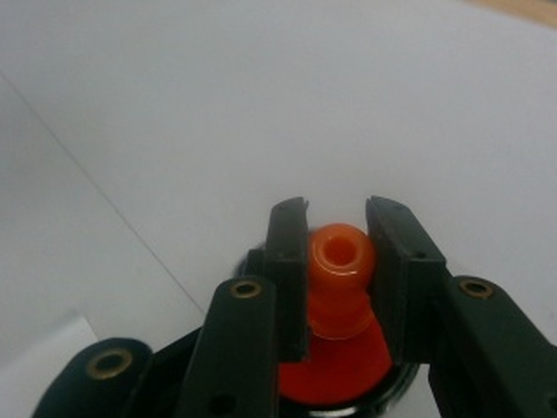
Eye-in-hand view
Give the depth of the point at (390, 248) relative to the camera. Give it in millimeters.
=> 79 millimeters
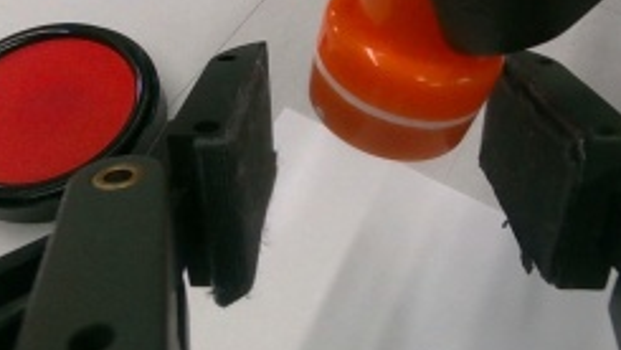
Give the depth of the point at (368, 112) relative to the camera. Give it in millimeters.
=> 73 millimeters
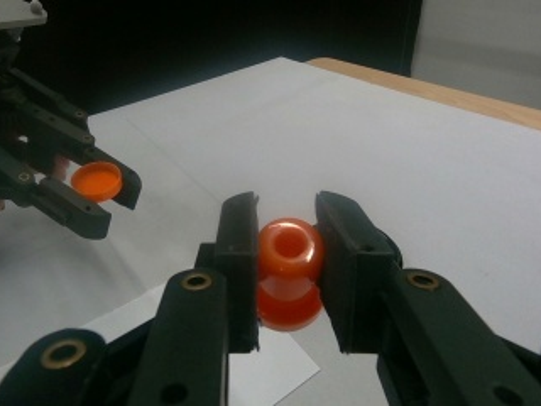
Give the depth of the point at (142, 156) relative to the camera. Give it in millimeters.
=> 387 millimeters
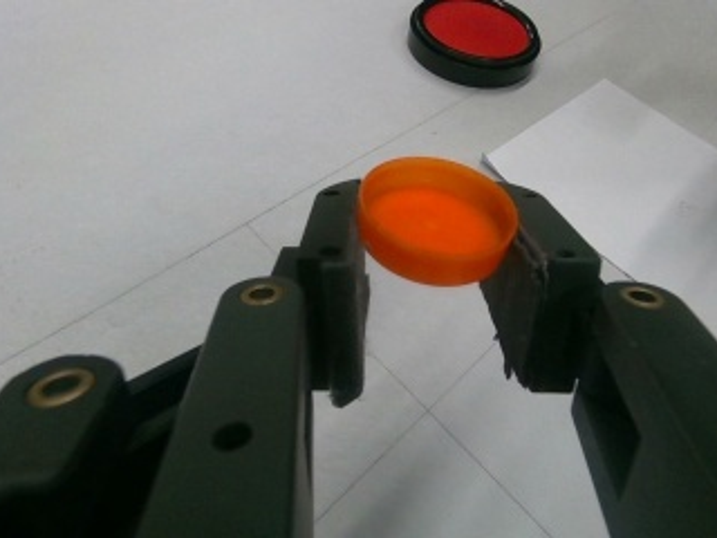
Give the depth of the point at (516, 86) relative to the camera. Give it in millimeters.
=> 243 millimeters
